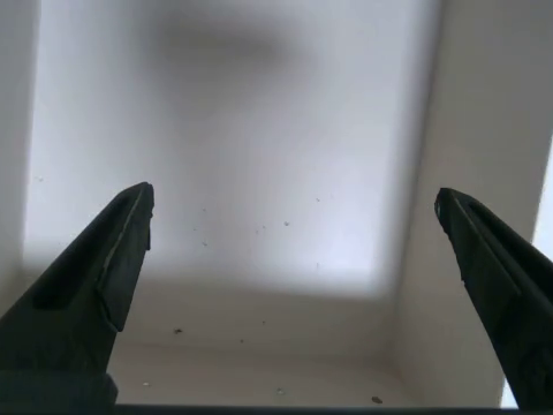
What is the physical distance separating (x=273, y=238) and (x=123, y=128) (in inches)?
5.98

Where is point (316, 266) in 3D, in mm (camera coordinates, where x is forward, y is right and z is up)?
(331, 35, -52)

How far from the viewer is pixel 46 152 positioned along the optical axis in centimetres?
28.9

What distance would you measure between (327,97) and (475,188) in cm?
13.2

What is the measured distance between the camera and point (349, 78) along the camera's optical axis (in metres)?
0.305

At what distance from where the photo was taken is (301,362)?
316 mm

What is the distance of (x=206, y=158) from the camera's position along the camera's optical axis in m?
0.311

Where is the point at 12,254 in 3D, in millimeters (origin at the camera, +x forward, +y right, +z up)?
(290, -208, -37)

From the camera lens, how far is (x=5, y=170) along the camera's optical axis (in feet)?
0.867

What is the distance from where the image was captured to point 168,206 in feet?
1.023

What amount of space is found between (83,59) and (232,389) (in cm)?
27.3

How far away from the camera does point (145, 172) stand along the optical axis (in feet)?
1.003

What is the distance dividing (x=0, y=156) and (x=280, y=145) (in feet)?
0.672

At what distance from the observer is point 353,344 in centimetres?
33.7

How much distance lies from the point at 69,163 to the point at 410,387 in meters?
0.324

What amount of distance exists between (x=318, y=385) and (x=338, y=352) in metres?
0.050

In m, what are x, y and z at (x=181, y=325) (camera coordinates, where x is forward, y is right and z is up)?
(0.318, -0.081, -0.100)

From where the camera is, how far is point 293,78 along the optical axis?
0.992 ft
